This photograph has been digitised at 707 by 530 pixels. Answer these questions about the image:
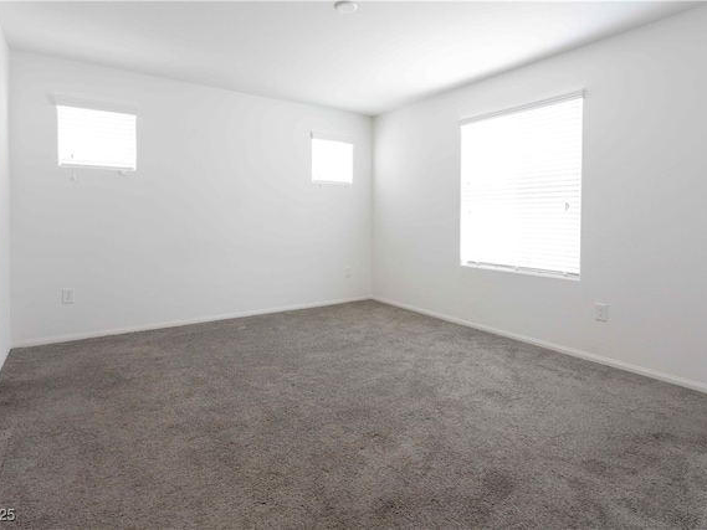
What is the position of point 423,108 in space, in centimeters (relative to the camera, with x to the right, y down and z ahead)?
(81, -182, 518)

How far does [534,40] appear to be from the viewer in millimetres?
3485

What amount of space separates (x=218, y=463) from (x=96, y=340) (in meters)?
2.64

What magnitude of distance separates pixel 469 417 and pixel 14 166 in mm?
4106

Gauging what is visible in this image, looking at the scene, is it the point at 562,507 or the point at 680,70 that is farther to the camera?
the point at 680,70

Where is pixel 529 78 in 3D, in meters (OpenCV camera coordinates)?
(1.58, -1.67, 4.01)

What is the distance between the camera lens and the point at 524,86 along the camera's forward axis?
4.05 m

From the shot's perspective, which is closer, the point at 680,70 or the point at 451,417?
the point at 451,417

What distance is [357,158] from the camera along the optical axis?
5.95 meters

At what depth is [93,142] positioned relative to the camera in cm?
407

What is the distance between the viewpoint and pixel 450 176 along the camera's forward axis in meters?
4.85

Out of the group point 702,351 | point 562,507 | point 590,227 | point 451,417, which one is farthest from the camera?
point 590,227

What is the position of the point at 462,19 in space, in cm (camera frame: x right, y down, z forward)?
(76, -172, 312)

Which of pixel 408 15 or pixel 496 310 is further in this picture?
pixel 496 310

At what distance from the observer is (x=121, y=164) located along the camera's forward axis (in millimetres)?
4212

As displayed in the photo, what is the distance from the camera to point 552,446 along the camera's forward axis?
224cm

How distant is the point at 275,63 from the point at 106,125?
170 centimetres

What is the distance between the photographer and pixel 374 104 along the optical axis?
5.42 m

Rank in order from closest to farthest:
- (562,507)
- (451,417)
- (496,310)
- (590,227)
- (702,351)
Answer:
(562,507) < (451,417) < (702,351) < (590,227) < (496,310)

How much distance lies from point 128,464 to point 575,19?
12.6 feet

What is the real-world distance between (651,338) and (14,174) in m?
5.23

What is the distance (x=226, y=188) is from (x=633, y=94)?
3.82 metres

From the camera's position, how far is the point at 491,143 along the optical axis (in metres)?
4.41
